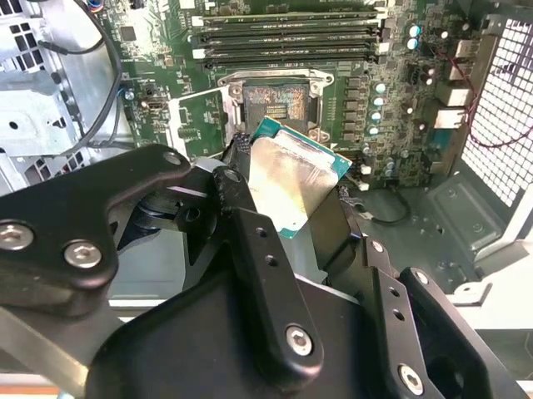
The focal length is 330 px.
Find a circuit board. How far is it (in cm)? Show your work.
Location: (348, 72)
Edges: (128, 93), (435, 93)
Size in pixels = 435 − 128 = 307 px
Physical size ≈ 27.8 cm
Depth = focal length × physical size ÷ size in pixels = 330 × 27.8 ÷ 307 = 29.9 cm
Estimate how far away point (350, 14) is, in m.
0.247
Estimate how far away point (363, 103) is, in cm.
30.1
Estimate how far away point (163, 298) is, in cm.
24.1
